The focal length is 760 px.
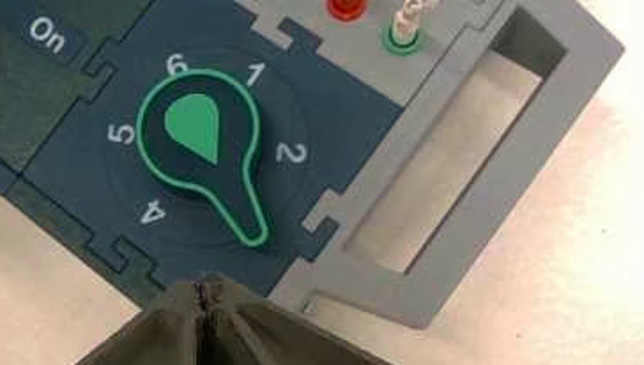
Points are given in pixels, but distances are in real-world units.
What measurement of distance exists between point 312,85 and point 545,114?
79mm

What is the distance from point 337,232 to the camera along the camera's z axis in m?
0.267

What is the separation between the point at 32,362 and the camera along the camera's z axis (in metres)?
0.301

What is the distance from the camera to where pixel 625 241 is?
0.306m

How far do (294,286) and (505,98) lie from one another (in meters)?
0.113

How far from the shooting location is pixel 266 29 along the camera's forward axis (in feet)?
0.921

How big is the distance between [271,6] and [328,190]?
0.238ft

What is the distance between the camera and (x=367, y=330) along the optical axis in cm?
30.2

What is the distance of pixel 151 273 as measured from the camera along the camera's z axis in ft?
0.862

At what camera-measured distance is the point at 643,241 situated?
30.6 centimetres

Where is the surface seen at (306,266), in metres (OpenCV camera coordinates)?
(-0.006, 0.029, 0.264)

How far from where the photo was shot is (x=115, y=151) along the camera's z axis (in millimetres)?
271

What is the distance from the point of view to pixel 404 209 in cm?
30.5

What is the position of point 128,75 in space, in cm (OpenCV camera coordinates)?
(-7.3, -4.1, 27.7)

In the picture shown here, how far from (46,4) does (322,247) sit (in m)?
0.143

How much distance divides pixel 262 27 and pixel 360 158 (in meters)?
0.061

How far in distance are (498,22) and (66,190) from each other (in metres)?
0.165

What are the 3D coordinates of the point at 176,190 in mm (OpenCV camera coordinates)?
(-51, 3, 260)
